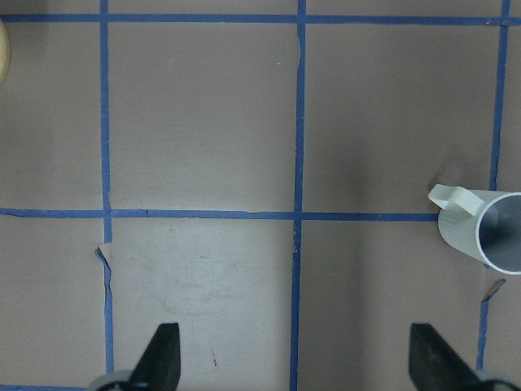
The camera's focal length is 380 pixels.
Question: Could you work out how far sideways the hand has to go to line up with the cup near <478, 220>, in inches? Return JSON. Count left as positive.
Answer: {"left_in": -7.9}

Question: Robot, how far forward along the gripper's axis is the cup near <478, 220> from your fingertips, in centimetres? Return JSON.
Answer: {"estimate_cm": 21.9}

